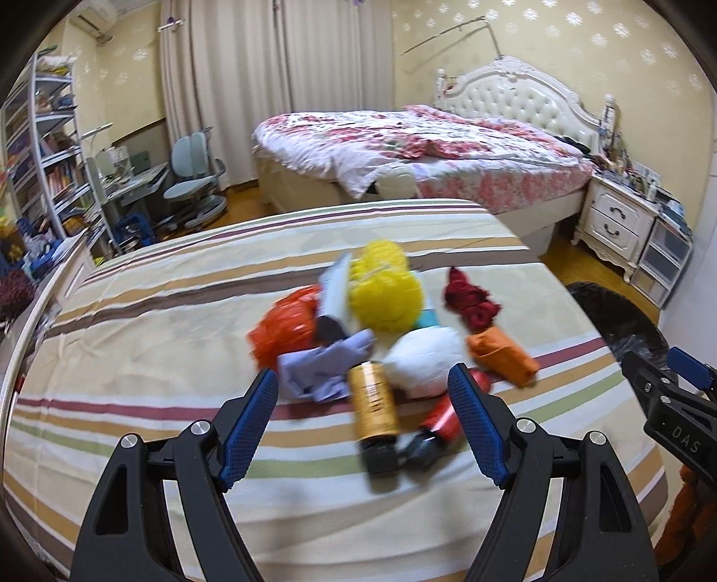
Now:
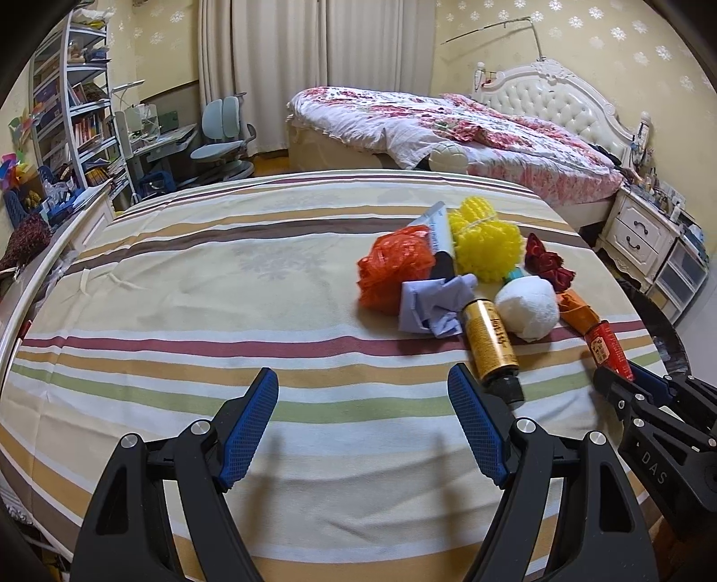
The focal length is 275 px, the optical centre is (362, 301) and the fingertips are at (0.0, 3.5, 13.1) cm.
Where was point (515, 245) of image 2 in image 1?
[414, 292]
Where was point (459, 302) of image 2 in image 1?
[343, 365]
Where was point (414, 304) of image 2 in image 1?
[290, 376]
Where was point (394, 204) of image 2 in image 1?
[315, 251]
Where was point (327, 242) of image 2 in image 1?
[243, 305]
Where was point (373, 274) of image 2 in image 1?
[254, 349]
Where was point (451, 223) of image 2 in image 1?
[352, 274]
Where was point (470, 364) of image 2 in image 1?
[353, 426]
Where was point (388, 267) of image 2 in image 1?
[264, 342]
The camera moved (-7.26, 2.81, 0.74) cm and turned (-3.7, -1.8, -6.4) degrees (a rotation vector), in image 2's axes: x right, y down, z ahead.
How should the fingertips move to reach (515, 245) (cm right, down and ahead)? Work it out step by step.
Same point in image 1: (414, 292)
Lens distortion: too large to triangulate
Depth ~ 18.0 cm
Right of the camera ~ 11.5 cm
Down from the camera ~ -4.2 cm
Offset = (right, down, depth) - fingertips = (11.5, -4.2, 18.0) - (0.0, 3.5, 13.1) = (11.5, -7.7, 4.9) cm
Between the fingers? no
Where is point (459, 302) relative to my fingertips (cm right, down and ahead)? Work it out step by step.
Same point in image 1: (343, 365)
Lens distortion: small
Without the rotation = (343, 365) rotated by (3.7, 1.8, 6.4) degrees = (346, 344)
Shift in x = 346 - 459 = -113 px
Pixels from centre = 346 - 362 = -16 px
Depth = (focal length * move right - pixels from centre * move ahead) / shift = (275 * (-7.26) - (-16) * 0.74) / (-113) = (-1996.5 - (-11.84)) / (-113) = -1984.66 / (-113) = 17.6 cm
Right of the camera ~ 6.5 cm
Down from the camera ~ 0.1 cm
Offset = (right, down, depth) - fingertips = (6.5, 0.1, 17.6) - (0.0, 3.5, 13.1) = (6.5, -3.4, 4.5) cm
Between the fingers? no
